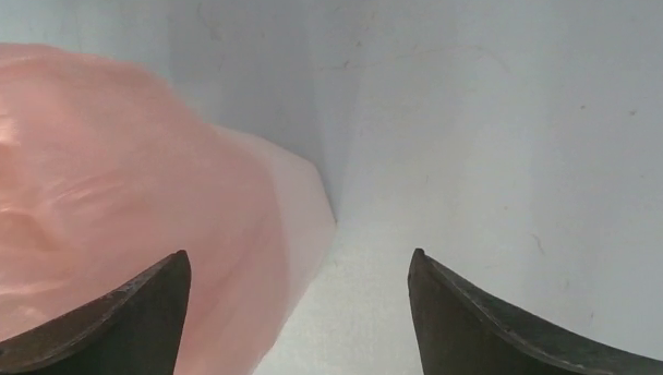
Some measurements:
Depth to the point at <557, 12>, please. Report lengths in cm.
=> 38.2
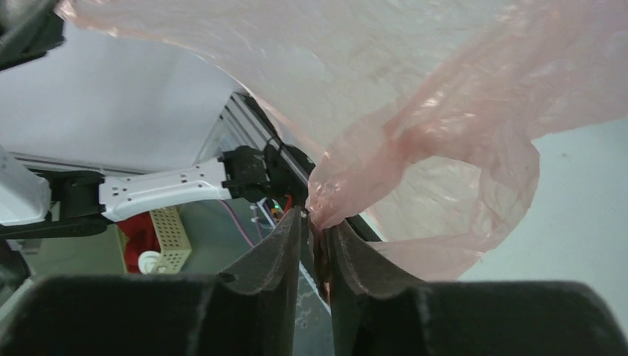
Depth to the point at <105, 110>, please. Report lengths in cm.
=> 66.9
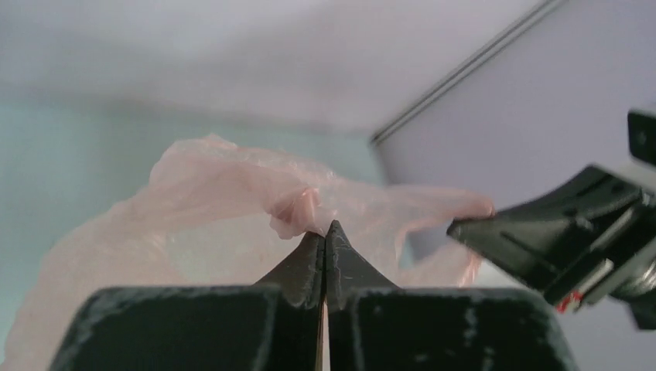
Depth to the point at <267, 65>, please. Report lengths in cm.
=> 65.3
